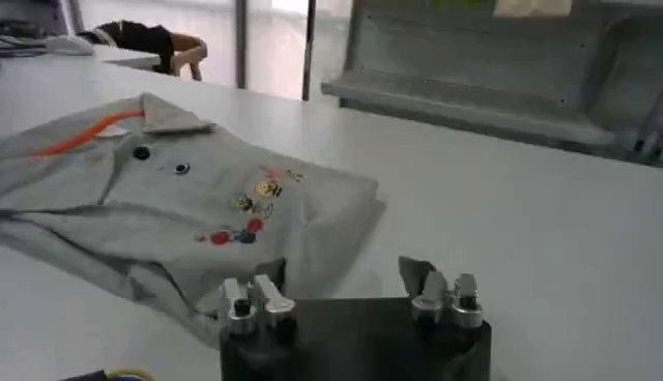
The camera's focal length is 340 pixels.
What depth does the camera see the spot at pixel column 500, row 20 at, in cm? 125.3 cm
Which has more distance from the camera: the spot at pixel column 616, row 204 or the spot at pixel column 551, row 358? The spot at pixel column 616, row 204
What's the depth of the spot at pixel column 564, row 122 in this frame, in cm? 102.7 cm
